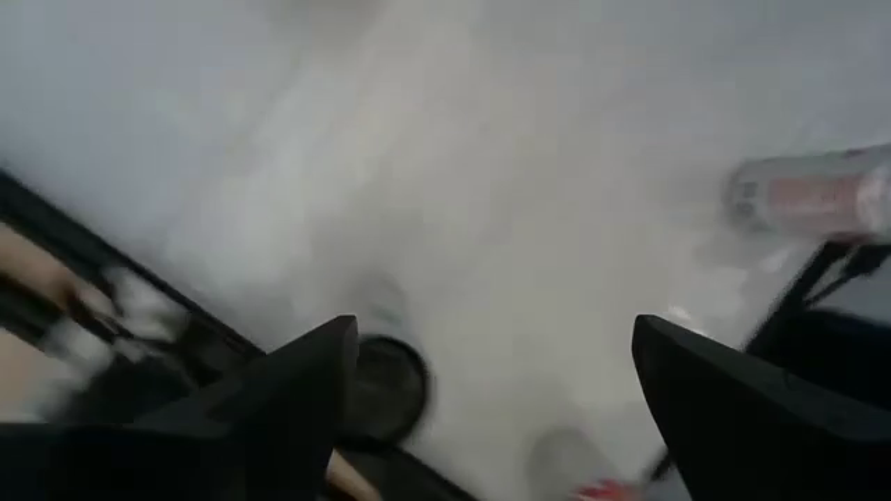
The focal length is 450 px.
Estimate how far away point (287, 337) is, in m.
0.34
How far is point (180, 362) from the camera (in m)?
0.27
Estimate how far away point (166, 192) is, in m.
0.31
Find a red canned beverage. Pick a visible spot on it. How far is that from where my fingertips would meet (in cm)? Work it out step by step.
Where the fingertips would meet: at (491, 334), depth ≈ 11.0 cm
Red canned beverage: at (817, 195), depth ≈ 31.7 cm
Forward = object depth - fingertip depth = 31.7 - 11.0 = 20.7 cm
Right of the fingertips ≈ 25.2 cm
Down from the fingertips ≈ -6.2 cm
Total distance = √(forward² + right² + down²) = √(20.7² + 25.2² + (-6.2)²) = 33.2 cm
